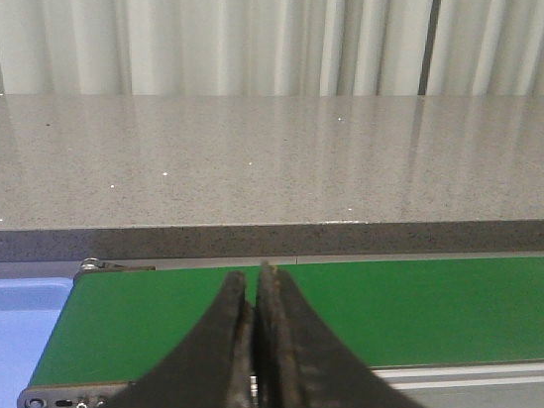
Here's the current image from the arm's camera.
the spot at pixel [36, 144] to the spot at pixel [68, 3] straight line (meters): 0.418
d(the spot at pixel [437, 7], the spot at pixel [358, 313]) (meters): 0.927
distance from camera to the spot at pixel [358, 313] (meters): 0.442
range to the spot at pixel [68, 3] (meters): 1.022
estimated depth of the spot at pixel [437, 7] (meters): 1.124
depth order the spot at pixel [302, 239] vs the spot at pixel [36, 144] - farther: spot at pixel [36, 144]
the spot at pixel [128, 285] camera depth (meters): 0.469
